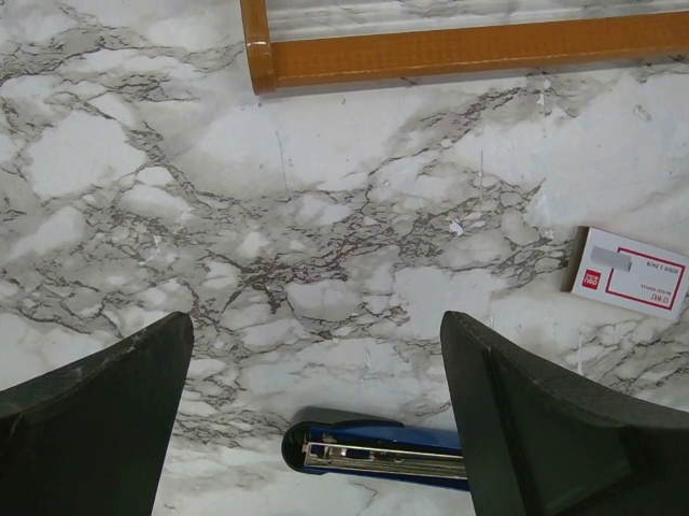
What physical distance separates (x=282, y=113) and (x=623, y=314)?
9.02 inches

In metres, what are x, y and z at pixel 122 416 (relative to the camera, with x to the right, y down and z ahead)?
(-0.047, 0.034, 0.097)

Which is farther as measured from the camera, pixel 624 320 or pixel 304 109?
pixel 624 320

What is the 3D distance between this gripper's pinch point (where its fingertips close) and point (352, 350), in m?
0.116

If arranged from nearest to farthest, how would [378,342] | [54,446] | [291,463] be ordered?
[54,446] → [291,463] → [378,342]

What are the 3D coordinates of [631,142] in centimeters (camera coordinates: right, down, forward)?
(16.6, -6.7, 26.9)

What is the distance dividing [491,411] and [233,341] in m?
0.177

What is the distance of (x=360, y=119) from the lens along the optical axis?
252 mm

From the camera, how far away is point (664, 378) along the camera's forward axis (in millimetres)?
282

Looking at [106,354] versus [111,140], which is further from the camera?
[111,140]

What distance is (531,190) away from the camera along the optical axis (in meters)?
0.264

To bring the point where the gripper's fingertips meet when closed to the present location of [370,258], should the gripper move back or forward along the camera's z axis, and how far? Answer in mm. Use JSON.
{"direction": "forward", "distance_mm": 109}

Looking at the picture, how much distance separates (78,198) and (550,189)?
257 mm

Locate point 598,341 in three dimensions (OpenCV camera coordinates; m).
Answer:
(0.151, 0.050, 0.276)

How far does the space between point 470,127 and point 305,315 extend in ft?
0.454

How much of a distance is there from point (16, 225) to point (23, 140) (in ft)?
0.143

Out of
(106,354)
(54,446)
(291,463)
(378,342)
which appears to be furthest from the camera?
(378,342)

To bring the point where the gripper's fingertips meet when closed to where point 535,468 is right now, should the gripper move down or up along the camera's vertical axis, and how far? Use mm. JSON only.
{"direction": "down", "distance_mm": 17}

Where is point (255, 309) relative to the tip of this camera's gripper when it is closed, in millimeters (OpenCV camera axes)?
(-40, 7, 104)

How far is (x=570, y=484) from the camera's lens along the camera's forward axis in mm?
70

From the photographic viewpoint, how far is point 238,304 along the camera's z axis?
0.826 feet

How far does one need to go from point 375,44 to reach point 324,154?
60 millimetres

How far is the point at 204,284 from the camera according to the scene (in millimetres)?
249

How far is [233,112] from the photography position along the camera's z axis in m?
0.245

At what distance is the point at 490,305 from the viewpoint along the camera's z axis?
26.7cm

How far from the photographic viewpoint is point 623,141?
0.268 metres
